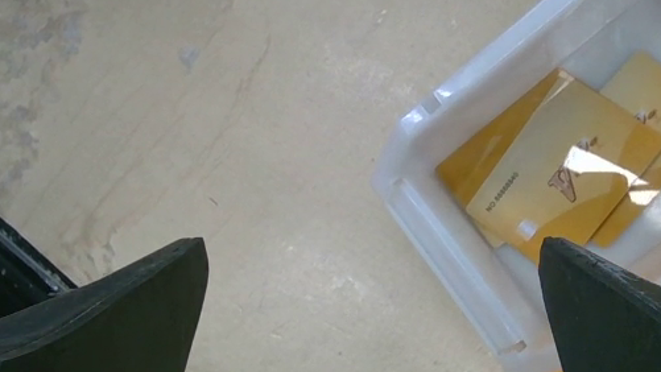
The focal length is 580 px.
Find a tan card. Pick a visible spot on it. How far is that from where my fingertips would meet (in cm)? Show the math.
Where the fingertips would meet: at (370, 256), depth ≈ 14.8 cm
Tan card: at (582, 149), depth ≈ 28.5 cm
Ahead = object depth − fingertip depth = 28.5 − 14.8 = 13.7 cm
Right of the fingertips ≈ 10.4 cm
Down from the fingertips ≈ -2.9 cm
Straight-line distance = √(ahead² + right² + down²) = √(13.7² + 10.4² + (-2.9)²) = 17.4 cm
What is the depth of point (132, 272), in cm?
11.0
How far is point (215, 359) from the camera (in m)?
0.357
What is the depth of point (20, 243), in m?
0.422
